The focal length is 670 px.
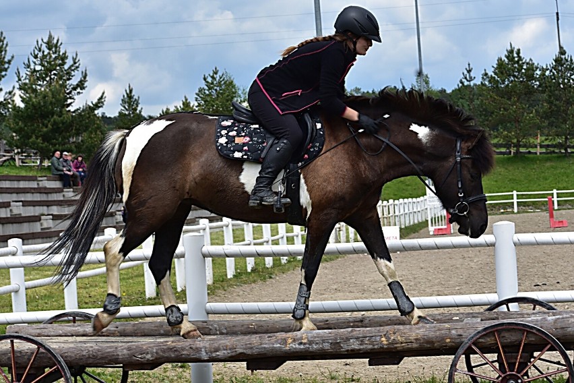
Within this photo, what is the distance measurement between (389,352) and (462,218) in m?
1.23

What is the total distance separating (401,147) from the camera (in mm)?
4844

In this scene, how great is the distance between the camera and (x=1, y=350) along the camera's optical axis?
4453 mm

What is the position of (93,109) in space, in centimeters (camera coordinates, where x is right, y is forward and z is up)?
(-1181, 4091, 499)

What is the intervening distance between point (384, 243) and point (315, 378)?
1389 mm

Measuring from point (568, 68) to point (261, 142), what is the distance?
57250 millimetres

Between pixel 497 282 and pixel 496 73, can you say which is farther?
pixel 496 73

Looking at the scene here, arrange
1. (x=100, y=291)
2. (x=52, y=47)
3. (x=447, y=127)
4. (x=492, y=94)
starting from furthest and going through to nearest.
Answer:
(x=492, y=94) → (x=52, y=47) → (x=100, y=291) → (x=447, y=127)

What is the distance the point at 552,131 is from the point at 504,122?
12.6 ft

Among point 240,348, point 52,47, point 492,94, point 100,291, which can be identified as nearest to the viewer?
point 240,348

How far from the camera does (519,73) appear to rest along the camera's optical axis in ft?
178

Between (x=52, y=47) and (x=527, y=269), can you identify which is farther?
(x=52, y=47)

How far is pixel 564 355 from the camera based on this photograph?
12.3ft

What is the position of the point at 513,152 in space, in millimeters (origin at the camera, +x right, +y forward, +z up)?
(19481, 57812, 3397)

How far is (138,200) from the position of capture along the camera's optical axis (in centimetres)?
486

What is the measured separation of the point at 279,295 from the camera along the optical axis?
10266 millimetres

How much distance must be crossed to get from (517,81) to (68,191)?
40.5 metres

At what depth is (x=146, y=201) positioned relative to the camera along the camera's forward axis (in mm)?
4832

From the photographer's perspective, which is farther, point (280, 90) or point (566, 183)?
point (566, 183)

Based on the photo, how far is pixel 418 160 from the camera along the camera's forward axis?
16.0ft

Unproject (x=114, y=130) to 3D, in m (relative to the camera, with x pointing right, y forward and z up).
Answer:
(-1.37, 5.32, 0.48)

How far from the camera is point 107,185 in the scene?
511 centimetres

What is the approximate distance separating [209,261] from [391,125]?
7.34 m
